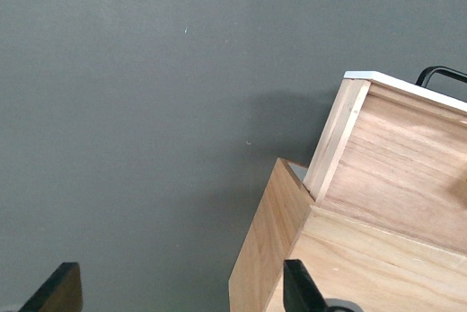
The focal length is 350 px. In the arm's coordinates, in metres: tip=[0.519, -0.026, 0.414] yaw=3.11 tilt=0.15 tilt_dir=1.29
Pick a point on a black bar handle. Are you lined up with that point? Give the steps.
Black bar handle: at (445, 71)
Spot straight below the gripper: (208, 130)
Gap right in the image ≈ 0.286 m
Gap up in the image ≈ 0.090 m
Image right, in the arm's axes = (cos(yaw), sin(yaw)) = (cos(3.11), sin(3.11)) = (-1.000, 0.032)
Image up, in the arm's axes = (-sin(yaw), cos(yaw)) = (-0.032, -1.000)
Move = gap right * image right + gap up * image up = 0.286 * (-1.000, 0.032) + 0.090 * (-0.032, -1.000) = (-0.289, -0.081) m
Goal = tip + move = (0.519, -0.026) + (-0.289, -0.081) = (0.230, -0.107) m
Distance to move = sqrt((-0.289)^2 + (-0.081)^2) = 0.300 m
Lined up (within 0.02 m)? 0.300 >= 0.02, so no
